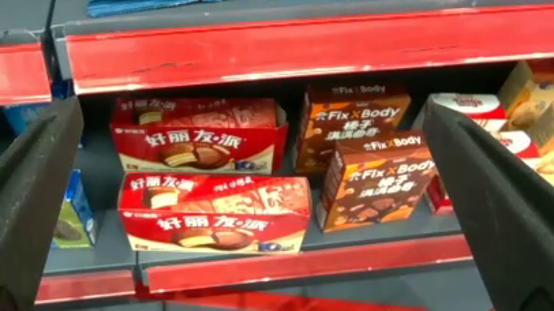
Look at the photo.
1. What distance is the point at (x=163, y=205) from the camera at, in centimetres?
60.3
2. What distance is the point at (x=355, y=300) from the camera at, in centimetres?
116.1
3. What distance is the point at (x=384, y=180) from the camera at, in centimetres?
70.0
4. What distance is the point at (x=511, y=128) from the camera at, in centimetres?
79.9
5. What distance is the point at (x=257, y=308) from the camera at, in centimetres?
111.8
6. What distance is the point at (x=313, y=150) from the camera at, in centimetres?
73.2
